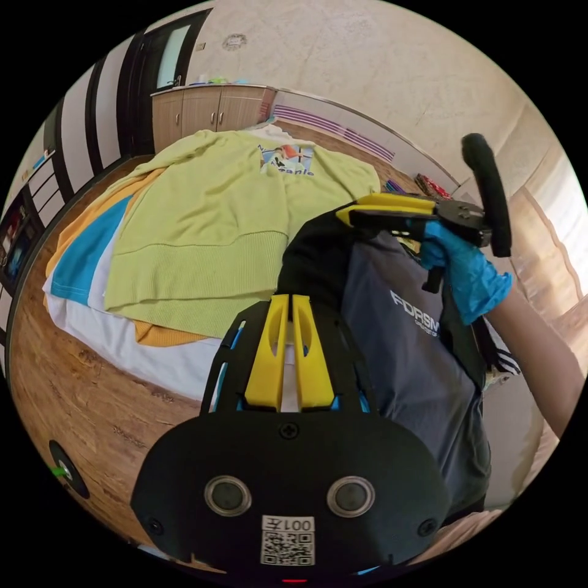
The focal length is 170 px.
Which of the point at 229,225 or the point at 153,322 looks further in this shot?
the point at 229,225

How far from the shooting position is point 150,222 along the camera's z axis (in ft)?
0.54

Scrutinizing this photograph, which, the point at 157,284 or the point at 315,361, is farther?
the point at 157,284

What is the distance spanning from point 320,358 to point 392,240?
30.5 centimetres

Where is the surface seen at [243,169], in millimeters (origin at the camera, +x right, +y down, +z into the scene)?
(-106, -257, 281)

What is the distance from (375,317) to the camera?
18.3 cm

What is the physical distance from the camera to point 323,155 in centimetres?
32.3

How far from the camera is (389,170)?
42.97 inches

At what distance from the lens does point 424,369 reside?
0.19m

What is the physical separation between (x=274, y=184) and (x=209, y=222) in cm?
12.5

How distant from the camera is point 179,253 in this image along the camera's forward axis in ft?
0.55

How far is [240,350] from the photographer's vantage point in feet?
0.26

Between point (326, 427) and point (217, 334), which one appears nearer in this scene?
point (326, 427)

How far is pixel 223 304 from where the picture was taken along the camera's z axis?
0.584ft

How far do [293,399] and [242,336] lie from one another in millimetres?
115

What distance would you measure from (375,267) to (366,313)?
0.07 meters

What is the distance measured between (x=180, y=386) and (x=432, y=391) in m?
0.34

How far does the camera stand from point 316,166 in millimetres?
312

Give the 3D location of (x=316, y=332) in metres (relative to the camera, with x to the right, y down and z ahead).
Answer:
(0.011, 0.019, 0.090)

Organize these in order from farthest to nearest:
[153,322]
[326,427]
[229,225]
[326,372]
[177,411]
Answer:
1. [177,411]
2. [229,225]
3. [153,322]
4. [326,372]
5. [326,427]

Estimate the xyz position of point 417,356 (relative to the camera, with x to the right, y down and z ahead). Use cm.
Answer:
(16.6, 8.0, 19.5)

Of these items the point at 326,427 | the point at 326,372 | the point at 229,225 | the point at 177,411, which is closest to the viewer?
the point at 326,427

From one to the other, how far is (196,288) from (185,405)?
25.32 inches
